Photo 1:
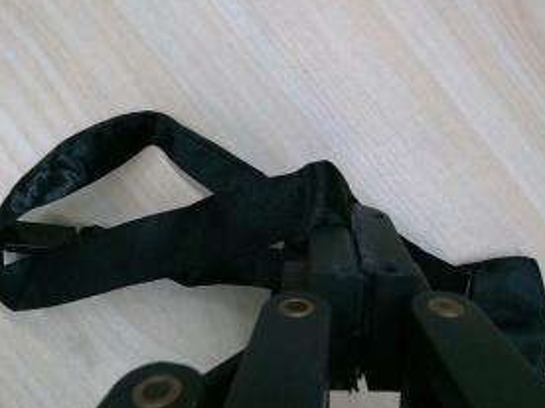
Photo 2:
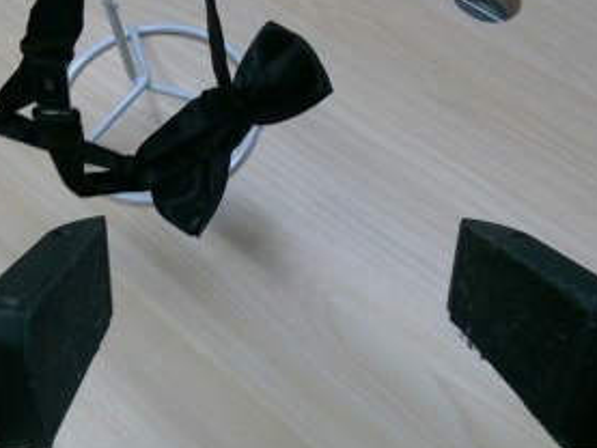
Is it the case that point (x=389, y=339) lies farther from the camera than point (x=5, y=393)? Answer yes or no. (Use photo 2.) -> Yes
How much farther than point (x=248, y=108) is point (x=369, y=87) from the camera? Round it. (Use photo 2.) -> The additional distance from the camera to point (x=369, y=87), beyond point (x=248, y=108), is 14 cm.
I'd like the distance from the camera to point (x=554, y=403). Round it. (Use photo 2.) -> Along the camera's viewing axis, point (x=554, y=403) is 8 cm out.
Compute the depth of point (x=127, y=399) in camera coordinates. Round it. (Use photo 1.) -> The estimated depth of point (x=127, y=399) from the camera is 6 cm.
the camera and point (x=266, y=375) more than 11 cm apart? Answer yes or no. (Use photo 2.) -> Yes
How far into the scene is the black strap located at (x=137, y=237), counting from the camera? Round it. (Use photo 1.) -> The black strap located at (x=137, y=237) appears at a camera distance of 11 cm.
